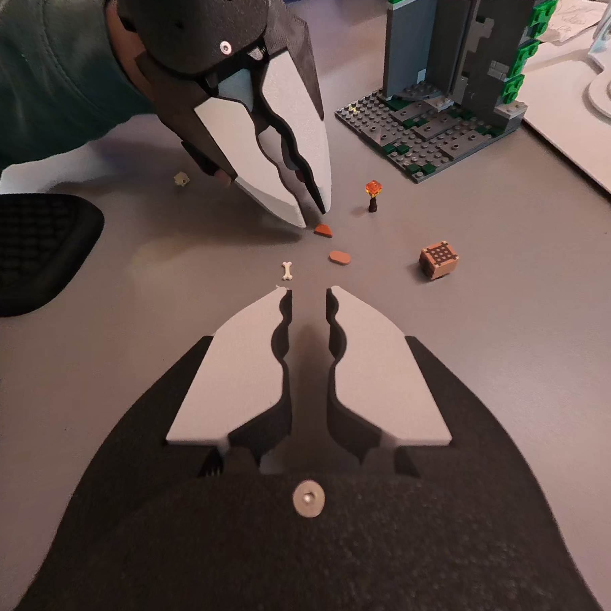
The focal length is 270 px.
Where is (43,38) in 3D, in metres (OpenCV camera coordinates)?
(-0.173, -0.177, 0.184)

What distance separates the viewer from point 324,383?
0.158m

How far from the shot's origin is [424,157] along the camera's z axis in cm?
21.9

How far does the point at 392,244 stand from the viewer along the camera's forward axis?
192mm

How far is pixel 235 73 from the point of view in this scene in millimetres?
169

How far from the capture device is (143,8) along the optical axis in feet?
0.451

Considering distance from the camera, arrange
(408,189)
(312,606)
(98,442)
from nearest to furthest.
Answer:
(312,606), (98,442), (408,189)

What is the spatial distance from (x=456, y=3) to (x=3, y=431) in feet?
1.431

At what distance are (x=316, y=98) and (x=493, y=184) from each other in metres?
0.141

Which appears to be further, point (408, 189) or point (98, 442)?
point (408, 189)

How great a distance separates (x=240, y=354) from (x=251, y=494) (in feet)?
0.142

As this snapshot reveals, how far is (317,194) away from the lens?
187mm

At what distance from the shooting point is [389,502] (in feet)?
0.159

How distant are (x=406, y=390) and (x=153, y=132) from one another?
0.399m

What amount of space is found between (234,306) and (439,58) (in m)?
0.269

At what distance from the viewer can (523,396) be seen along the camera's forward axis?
0.136 meters

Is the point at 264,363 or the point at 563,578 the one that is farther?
the point at 264,363

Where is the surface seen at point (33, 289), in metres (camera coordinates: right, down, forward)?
(-0.218, -0.013, 0.222)

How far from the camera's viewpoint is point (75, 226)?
245 mm

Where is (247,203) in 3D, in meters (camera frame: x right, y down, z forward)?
(-0.050, -0.090, 0.240)

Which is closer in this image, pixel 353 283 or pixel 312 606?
pixel 312 606

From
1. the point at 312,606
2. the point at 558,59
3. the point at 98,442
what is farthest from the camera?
the point at 558,59

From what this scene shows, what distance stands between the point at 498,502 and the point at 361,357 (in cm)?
4.5
